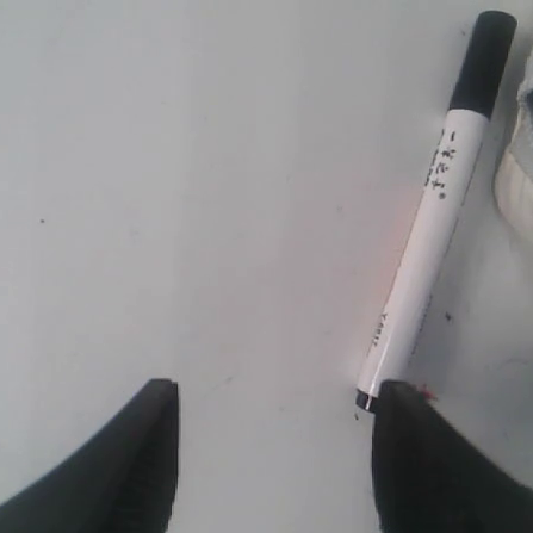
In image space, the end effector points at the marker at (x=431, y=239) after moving up.
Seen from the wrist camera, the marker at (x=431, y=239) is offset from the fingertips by 4.8 cm right.
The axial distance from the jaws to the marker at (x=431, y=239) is 7.6 cm.
